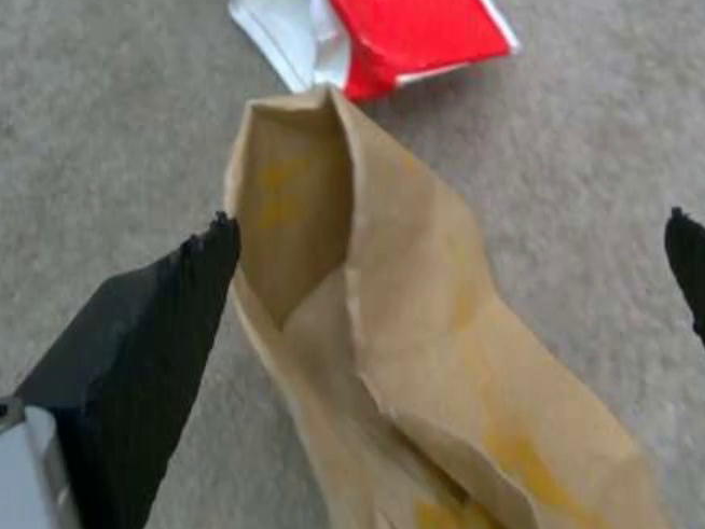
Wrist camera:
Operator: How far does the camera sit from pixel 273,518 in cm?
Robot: 19.4 centimetres.
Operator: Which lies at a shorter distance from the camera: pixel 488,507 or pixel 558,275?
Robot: Pixel 488,507.
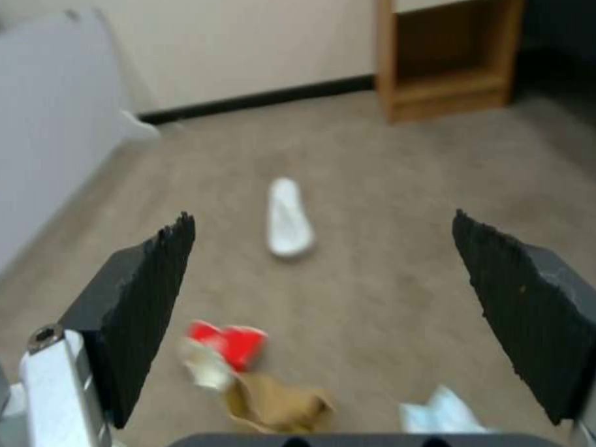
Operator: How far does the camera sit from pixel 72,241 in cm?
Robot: 95.5 centimetres.
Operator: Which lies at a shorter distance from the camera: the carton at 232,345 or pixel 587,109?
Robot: The carton at 232,345.
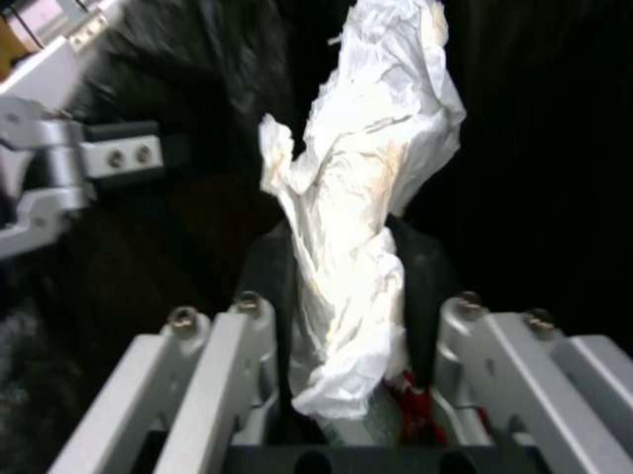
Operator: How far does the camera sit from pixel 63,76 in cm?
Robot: 36.5 centimetres.
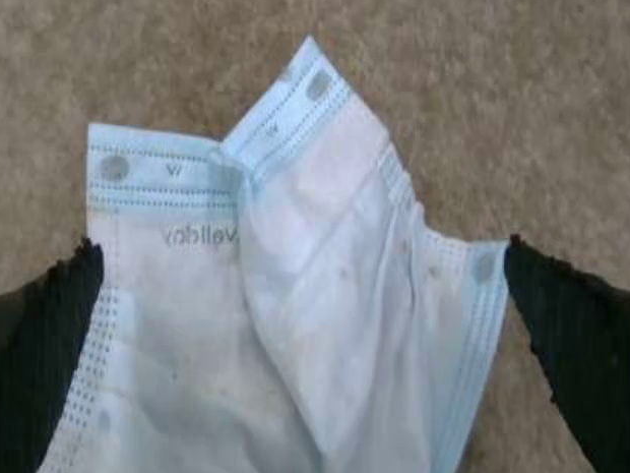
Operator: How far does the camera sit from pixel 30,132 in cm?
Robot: 14.8 centimetres.
